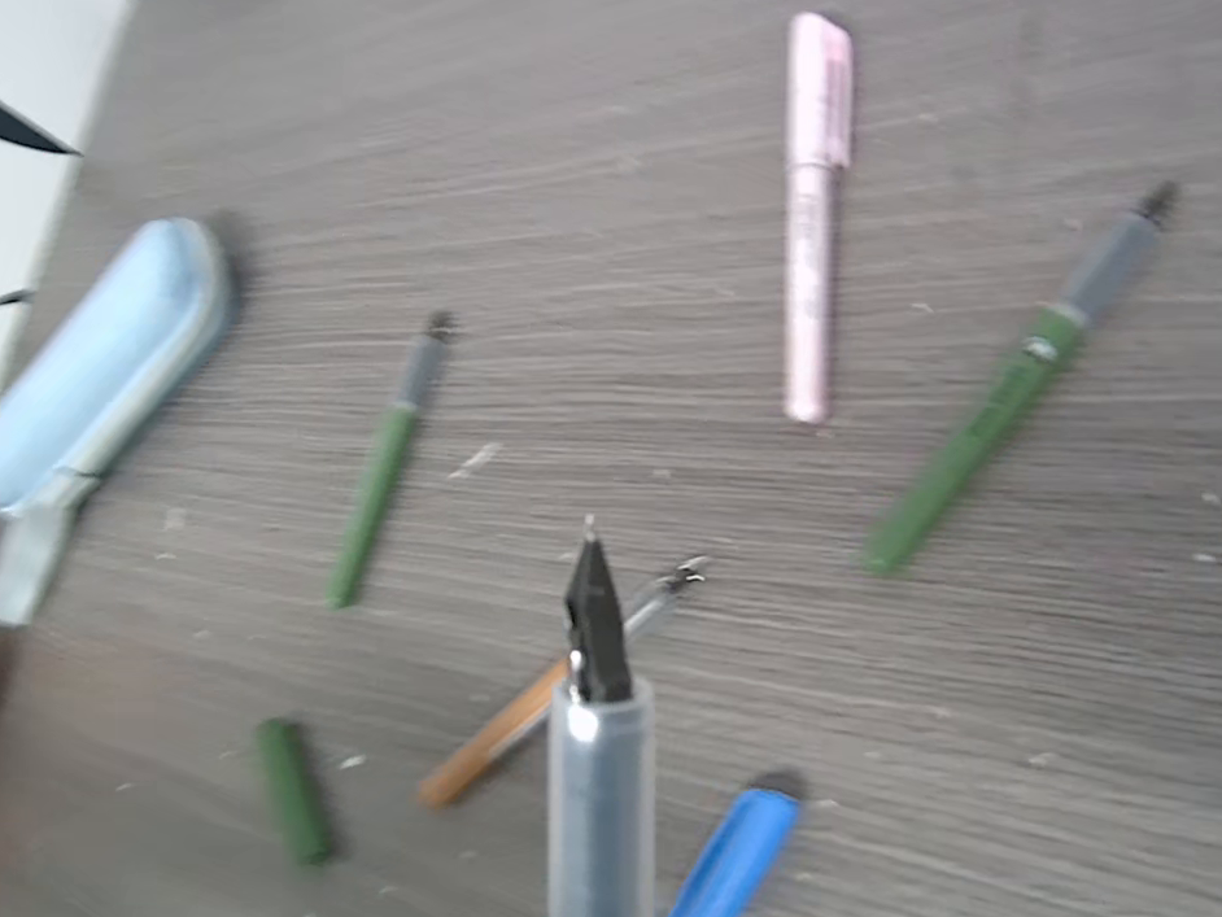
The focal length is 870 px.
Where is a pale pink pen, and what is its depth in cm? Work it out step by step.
Pixel: (824, 48)
Edge pixels: (813, 423), (822, 17)
Span in the image = sqrt((822 - 813)^2 + (423 - 17)^2) = 406 px
True span ≈ 13.8 cm
Depth = focal length * true span / span in the image = 870 * 13.8 / 406 = 29.6 cm
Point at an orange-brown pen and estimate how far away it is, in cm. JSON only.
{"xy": [659, 605], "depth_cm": 28.3}
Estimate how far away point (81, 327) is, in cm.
45.0
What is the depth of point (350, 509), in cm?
37.4
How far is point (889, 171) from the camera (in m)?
0.28
